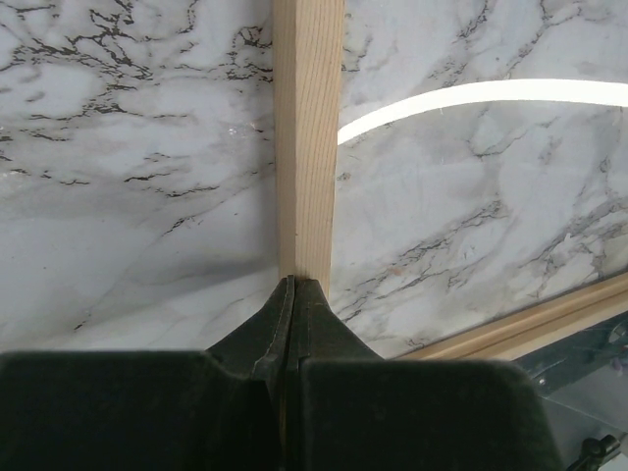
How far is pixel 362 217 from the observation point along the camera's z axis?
172 mm

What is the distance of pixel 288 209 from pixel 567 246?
226mm

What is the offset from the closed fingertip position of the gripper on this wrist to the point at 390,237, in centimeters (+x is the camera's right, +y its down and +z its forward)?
(4.2, -2.0, 3.7)

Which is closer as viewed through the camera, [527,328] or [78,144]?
[78,144]

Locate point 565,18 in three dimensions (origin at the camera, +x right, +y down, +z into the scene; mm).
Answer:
(108, -97, 165)

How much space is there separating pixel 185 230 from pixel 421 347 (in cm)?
17.7

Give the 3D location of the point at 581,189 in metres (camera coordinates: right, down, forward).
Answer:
(0.166, -0.032, 0.239)

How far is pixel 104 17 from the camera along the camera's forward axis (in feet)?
0.327

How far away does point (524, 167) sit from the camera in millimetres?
203

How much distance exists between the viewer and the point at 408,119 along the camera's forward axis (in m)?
0.156

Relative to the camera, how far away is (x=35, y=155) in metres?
0.108

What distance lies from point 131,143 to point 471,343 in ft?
0.781

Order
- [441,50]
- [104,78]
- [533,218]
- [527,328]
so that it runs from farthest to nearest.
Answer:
[527,328], [533,218], [441,50], [104,78]

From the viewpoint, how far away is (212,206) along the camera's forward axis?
0.139 meters

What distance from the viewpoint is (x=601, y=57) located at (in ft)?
0.614

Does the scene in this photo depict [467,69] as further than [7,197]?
Yes

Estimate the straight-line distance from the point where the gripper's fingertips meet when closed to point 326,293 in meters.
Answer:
0.011

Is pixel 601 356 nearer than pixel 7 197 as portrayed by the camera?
No

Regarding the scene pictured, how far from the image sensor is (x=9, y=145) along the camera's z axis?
0.105 m

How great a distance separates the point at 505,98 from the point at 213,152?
134mm

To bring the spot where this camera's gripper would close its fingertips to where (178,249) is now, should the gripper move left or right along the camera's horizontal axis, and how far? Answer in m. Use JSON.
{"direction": "left", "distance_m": 0.045}

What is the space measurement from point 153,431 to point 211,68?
11.1cm

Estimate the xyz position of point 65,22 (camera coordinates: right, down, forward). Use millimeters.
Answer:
(-64, -56, 97)

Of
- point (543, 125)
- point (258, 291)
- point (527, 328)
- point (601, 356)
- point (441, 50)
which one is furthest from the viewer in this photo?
point (601, 356)

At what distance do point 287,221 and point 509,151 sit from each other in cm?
12.5

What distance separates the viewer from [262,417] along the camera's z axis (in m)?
0.051

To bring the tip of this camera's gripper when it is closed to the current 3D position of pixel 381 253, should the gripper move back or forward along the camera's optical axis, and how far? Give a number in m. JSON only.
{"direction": "forward", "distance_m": 0.040}
